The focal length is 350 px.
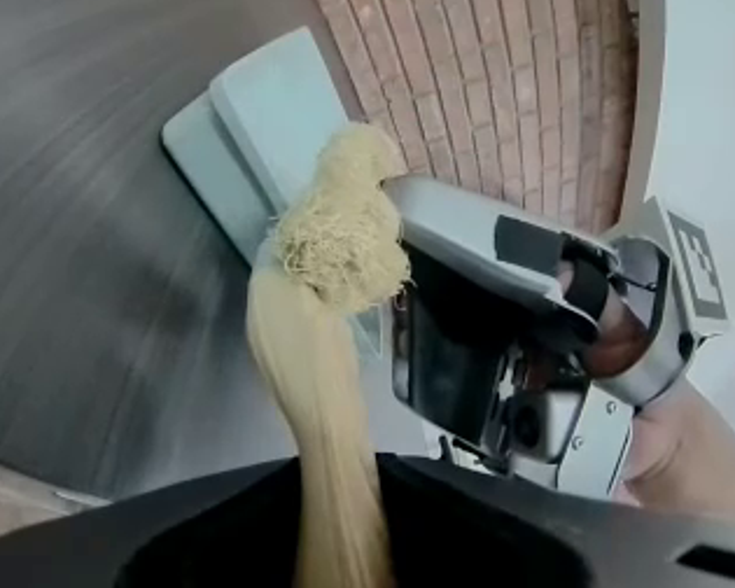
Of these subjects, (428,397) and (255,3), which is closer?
(428,397)

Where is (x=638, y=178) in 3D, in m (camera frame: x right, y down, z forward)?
(0.734, -0.306, 0.811)

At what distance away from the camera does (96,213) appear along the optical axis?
0.264ft

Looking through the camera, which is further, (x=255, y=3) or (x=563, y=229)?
(x=255, y=3)

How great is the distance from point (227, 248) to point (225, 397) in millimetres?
63

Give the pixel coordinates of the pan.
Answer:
(260, 131)

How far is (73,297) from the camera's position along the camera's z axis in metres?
0.070

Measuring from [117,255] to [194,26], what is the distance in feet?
0.472

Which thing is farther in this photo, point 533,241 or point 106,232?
point 533,241

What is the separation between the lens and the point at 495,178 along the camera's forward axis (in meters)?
0.918

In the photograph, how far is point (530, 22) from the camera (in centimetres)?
61.0

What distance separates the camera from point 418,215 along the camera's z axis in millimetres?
125

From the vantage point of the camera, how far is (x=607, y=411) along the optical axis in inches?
4.79

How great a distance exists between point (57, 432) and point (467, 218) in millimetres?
136

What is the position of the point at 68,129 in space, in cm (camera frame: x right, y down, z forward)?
(-8.2, -4.6, 7.2)

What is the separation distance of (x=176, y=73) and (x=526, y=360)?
0.200 m

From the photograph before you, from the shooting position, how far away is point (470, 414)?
155 mm

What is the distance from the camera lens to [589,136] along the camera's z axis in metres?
0.822
